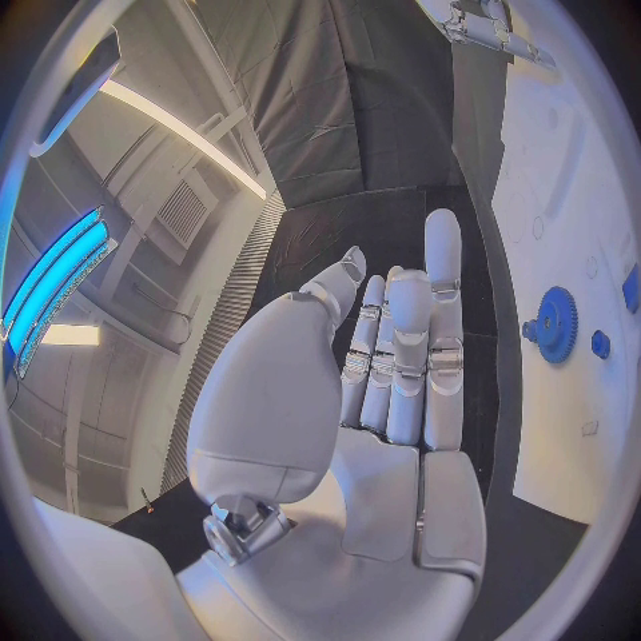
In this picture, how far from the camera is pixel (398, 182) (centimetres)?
96.8 cm.
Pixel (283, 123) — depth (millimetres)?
939 mm.
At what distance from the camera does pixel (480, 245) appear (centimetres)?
67.2 cm.
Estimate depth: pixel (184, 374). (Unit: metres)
1.319 m.
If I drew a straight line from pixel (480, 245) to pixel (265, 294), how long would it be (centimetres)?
124.7 cm.
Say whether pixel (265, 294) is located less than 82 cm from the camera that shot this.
No.
